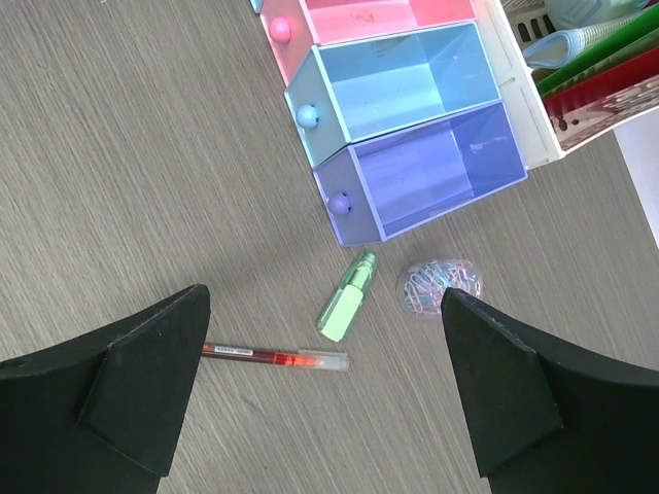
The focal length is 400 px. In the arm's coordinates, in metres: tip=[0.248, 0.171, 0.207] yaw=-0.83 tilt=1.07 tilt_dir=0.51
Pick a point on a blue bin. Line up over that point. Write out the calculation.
Blue bin: pixel (355, 92)
Going straight down, the gripper lands at: (237, 300)
Error right in the picture ≈ 0.100 m
Error up in the picture ≈ 0.196 m
Picture right, in the arm's axes = (cos(yaw), sin(yaw)) = (cos(-0.83), sin(-0.83)) = (0.675, -0.738)
Picture up, in the arm's axes = (-sin(yaw), cos(yaw)) = (0.738, 0.675)
Move = error right × picture right + error up × picture up = 0.100 × (0.675, -0.738) + 0.196 × (0.738, 0.675) = (0.212, 0.058) m
Target = tip + move = (0.248, 0.171) + (0.212, 0.058) = (0.460, 0.229) m
Length of the move = √(0.212² + 0.058²) = 0.220 m
Lined up to begin with (within 0.02 m)? 0.220 ≥ 0.02, so no
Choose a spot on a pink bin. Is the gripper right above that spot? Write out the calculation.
Pink bin: pixel (299, 25)
Going straight down, the gripper lands at: (237, 300)
Error right in the picture ≈ 0.026 m
Error up in the picture ≈ 0.204 m
Picture right, in the arm's axes = (cos(yaw), sin(yaw)) = (cos(-0.83), sin(-0.83)) = (0.675, -0.738)
Picture up, in the arm's axes = (-sin(yaw), cos(yaw)) = (0.738, 0.675)
Move = error right × picture right + error up × picture up = 0.026 × (0.675, -0.738) + 0.204 × (0.738, 0.675) = (0.168, 0.119) m
Target = tip + move = (0.248, 0.171) + (0.168, 0.119) = (0.416, 0.290) m
Length of the move = √(0.168² + 0.119²) = 0.206 m
Lined up (within 0.02 m)? 0.206 ≥ 0.02, so no
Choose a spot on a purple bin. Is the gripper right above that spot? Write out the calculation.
Purple bin: pixel (387, 184)
Going straight down, the gripper lands at: (237, 300)
Error right in the picture ≈ 0.135 m
Error up in the picture ≈ 0.109 m
Picture right, in the arm's axes = (cos(yaw), sin(yaw)) = (cos(-0.83), sin(-0.83)) = (0.675, -0.738)
Picture up, in the arm's axes = (-sin(yaw), cos(yaw)) = (0.738, 0.675)
Move = error right × picture right + error up × picture up = 0.135 × (0.675, -0.738) + 0.109 × (0.738, 0.675) = (0.172, -0.026) m
Target = tip + move = (0.248, 0.171) + (0.172, -0.026) = (0.420, 0.145) m
Length of the move = √(0.172² + (-0.026)²) = 0.174 m
Lined up (within 0.02 m)? 0.174 ≥ 0.02, so no
